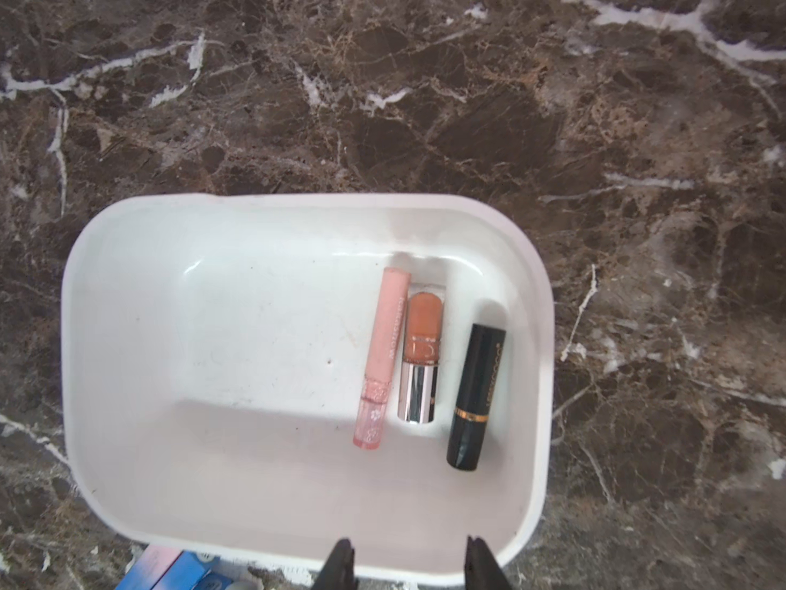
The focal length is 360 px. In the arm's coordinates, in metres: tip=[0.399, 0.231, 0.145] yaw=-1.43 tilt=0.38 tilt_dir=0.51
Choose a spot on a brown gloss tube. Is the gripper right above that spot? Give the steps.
Brown gloss tube: pixel (420, 361)
Spot straight below the gripper: (438, 393)
Gap right in the picture ≈ -0.010 m
Gap up in the picture ≈ 0.017 m
Picture right, in the arm's axes = (cos(yaw), sin(yaw)) = (cos(-1.43), sin(-1.43)) = (0.140, -0.990)
Picture up, in the arm's axes = (-sin(yaw), cos(yaw)) = (0.990, 0.140)
Move = gap right × picture right + gap up × picture up = -0.010 × (0.140, -0.990) + 0.017 × (0.990, 0.140) = (0.015, 0.012) m
Target = tip + move = (0.399, 0.231) + (0.015, 0.012) = (0.414, 0.243) m
Length of the move = √(0.015² + 0.012²) = 0.019 m
Lined up (within 0.02 m)? 0.019 < 0.02, so yes
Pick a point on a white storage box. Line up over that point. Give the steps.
White storage box: pixel (219, 299)
Spot straight below the gripper: (438, 393)
Gap right in the picture ≈ -0.148 m
Gap up in the picture ≈ 0.047 m
Picture right, in the arm's axes = (cos(yaw), sin(yaw)) = (cos(-1.43), sin(-1.43)) = (0.140, -0.990)
Picture up, in the arm's axes = (-sin(yaw), cos(yaw)) = (0.990, 0.140)
Move = gap right × picture right + gap up × picture up = -0.148 × (0.140, -0.990) + 0.047 × (0.990, 0.140) = (0.026, 0.153) m
Target = tip + move = (0.399, 0.231) + (0.026, 0.153) = (0.425, 0.384) m
Length of the move = √(0.026² + 0.153²) = 0.155 m
Already lined up (within 0.02 m)? 0.155 ≥ 0.02, so no
